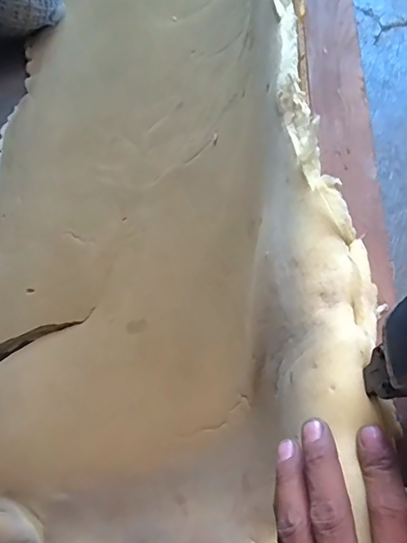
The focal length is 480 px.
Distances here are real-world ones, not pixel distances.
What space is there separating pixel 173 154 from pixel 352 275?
47.9 centimetres

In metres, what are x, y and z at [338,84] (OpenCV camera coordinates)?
(0.108, -0.148, 0.396)

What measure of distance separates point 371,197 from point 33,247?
495 mm

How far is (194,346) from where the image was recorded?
577mm

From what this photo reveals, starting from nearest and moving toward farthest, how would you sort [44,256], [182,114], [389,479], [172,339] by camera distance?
[389,479]
[172,339]
[44,256]
[182,114]

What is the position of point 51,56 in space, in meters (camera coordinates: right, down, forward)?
(-0.254, -0.358, 0.849)

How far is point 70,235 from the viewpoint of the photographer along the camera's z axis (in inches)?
27.31

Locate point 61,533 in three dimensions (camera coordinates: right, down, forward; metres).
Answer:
(-0.162, 0.300, 0.535)

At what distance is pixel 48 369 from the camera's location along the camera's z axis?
625mm

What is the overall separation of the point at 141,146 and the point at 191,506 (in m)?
0.518

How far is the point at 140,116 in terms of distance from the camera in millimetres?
780

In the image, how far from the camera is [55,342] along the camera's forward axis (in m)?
0.641

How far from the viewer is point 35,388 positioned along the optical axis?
2.020 feet

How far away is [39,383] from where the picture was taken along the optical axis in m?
0.618

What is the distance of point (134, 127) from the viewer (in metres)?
0.773

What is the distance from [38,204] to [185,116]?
25.4 centimetres

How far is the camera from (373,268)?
0.325 meters

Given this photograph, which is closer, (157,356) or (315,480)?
(315,480)

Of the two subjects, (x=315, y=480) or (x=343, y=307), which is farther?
(x=343, y=307)

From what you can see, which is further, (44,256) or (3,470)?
(44,256)

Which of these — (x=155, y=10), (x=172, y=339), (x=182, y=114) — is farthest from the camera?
(x=155, y=10)

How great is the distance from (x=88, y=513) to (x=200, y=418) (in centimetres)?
17.1

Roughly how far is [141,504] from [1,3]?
0.774 meters
